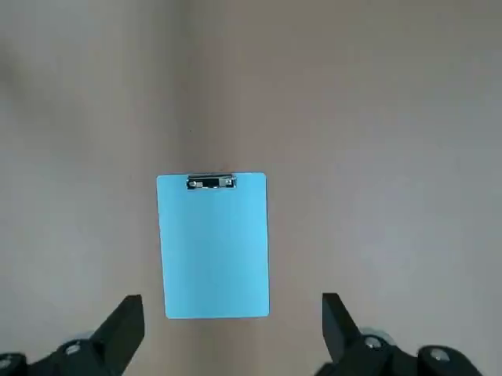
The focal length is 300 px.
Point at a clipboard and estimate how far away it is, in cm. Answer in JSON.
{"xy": [212, 213], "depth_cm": 62.6}
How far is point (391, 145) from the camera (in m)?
0.608
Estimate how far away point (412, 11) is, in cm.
58.2
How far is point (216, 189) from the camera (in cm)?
62.0
